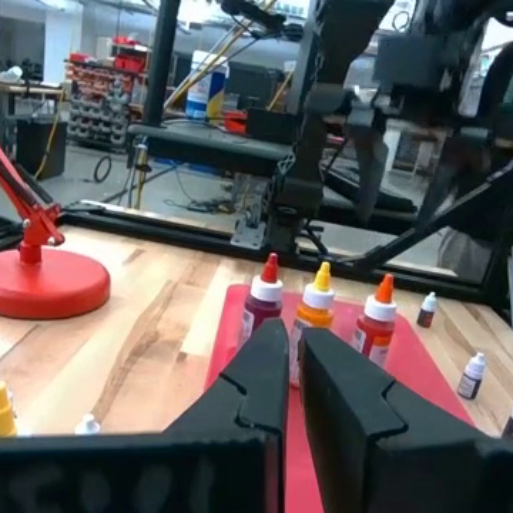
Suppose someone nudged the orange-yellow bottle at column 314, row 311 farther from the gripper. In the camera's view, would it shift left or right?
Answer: Right
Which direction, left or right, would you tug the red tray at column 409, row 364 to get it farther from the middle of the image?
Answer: Right
